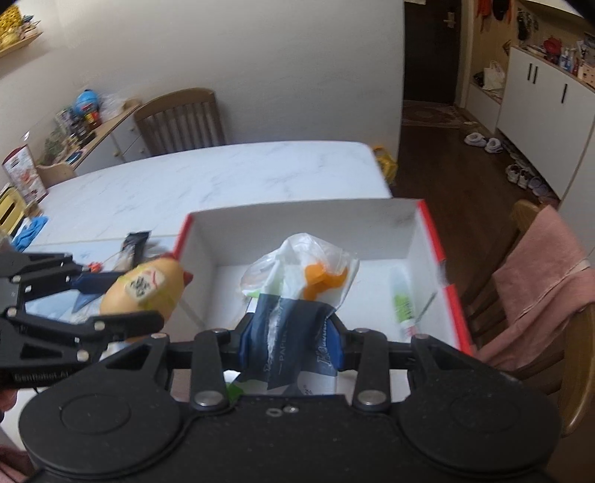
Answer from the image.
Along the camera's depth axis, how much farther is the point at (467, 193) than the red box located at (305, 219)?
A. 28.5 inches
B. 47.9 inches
B

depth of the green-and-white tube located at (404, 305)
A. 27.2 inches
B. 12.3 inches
B

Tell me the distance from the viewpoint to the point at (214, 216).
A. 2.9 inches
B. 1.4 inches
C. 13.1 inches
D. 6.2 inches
C

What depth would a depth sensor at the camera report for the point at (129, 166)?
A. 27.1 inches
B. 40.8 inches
A

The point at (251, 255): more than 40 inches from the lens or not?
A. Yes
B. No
B

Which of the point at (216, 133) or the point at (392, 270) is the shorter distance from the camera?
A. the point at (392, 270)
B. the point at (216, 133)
A

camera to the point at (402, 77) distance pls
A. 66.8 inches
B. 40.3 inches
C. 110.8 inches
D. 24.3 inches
B

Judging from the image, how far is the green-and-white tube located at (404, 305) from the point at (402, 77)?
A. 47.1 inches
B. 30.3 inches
A

